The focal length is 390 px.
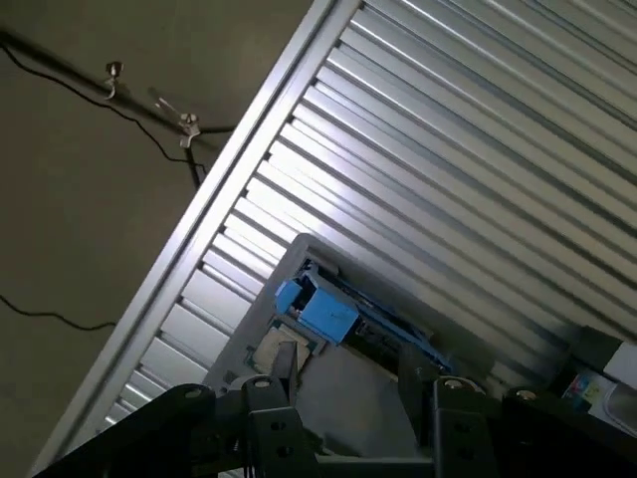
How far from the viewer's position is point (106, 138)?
1209 millimetres

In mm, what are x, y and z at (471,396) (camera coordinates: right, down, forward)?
(40, 40, 101)

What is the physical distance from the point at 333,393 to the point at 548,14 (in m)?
0.394

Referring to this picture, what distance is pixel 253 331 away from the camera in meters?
0.360

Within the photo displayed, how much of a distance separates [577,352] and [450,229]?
6.07 inches

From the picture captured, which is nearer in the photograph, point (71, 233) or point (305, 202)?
point (305, 202)

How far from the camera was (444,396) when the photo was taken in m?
0.100

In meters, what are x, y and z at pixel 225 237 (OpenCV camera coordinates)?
(-0.087, -0.005, 0.369)

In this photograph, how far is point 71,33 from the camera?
1.210 metres

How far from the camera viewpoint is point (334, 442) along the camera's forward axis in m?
0.364

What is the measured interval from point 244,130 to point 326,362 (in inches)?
8.98

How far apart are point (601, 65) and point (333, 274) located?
0.993 feet

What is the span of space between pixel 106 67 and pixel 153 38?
171mm

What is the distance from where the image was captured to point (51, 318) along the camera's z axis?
1.245 metres

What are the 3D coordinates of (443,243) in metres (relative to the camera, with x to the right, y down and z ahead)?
(0.115, 0.000, 0.360)

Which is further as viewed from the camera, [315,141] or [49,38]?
[49,38]

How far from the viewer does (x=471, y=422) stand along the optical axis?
8.3 cm

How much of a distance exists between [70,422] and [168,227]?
0.879 metres

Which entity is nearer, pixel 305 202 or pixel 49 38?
pixel 305 202

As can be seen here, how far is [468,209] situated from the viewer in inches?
14.08

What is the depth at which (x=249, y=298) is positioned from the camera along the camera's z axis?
36.9 cm
